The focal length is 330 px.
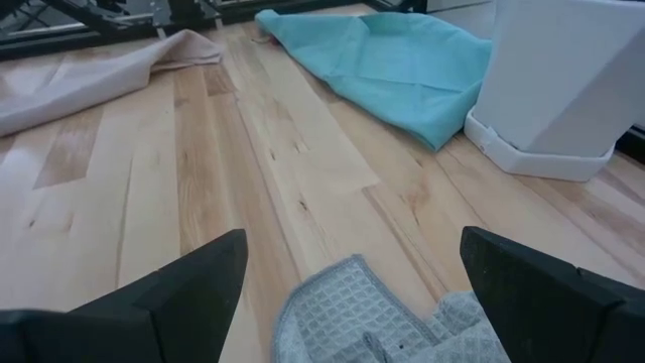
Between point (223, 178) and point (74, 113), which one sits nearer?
point (223, 178)

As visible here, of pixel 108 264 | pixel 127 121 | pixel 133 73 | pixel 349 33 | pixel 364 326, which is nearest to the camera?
pixel 364 326

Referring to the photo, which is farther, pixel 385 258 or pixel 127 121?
pixel 127 121

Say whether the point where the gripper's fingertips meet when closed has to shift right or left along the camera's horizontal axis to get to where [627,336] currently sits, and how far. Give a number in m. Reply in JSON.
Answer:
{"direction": "right", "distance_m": 0.040}

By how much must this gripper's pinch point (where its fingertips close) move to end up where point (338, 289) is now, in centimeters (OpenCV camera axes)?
(-0.1, 4.8, 9.5)

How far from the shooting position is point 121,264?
0.241 metres

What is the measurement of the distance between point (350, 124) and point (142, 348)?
1.081 feet

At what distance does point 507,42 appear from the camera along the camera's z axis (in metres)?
0.250

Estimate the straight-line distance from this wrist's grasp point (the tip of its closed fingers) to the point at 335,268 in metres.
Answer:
0.115

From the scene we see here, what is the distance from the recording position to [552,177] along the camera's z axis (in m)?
0.284

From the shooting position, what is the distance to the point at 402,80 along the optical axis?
41.4 cm

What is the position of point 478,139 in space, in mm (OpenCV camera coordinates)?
(150, -42, 315)

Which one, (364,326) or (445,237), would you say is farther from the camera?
(445,237)

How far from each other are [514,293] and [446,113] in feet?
0.893

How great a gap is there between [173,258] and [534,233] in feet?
0.890

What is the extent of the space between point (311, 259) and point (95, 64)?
489 millimetres

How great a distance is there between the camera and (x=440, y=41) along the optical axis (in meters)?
0.483

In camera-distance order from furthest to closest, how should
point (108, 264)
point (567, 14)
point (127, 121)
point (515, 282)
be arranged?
point (127, 121), point (108, 264), point (567, 14), point (515, 282)

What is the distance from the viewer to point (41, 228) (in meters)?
0.272

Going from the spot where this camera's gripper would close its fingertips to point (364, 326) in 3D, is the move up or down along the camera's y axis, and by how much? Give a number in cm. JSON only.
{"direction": "down", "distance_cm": 6.3}

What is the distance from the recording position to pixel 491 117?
0.294 meters

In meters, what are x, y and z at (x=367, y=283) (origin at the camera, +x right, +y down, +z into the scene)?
(0.028, 0.065, 0.211)

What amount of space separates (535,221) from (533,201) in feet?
0.074

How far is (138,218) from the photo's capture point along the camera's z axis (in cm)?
27.5

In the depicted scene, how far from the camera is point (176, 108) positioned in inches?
16.17

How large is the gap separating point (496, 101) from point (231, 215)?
9.78 inches

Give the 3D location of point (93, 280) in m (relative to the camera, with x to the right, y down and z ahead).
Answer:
(-0.165, 0.070, 0.232)
